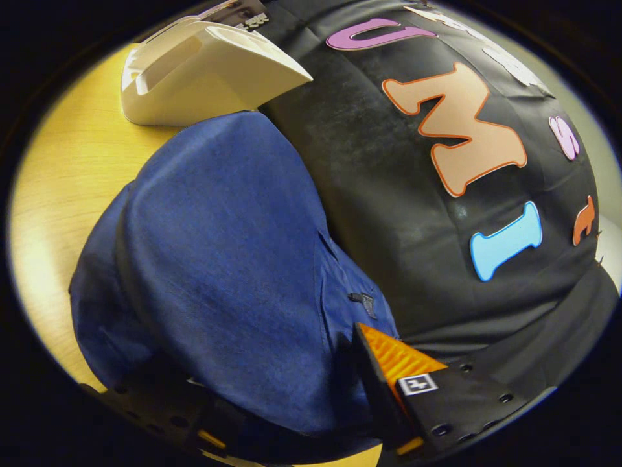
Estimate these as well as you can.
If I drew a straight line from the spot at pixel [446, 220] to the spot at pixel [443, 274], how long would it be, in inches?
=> 6.4 inches
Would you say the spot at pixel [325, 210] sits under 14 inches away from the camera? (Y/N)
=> N
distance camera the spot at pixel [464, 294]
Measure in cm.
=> 44.3 centimeters
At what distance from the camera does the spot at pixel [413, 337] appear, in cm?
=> 52.8 centimeters
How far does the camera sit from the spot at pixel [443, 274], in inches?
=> 17.9 inches
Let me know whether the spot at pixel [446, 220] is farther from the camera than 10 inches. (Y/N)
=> Y
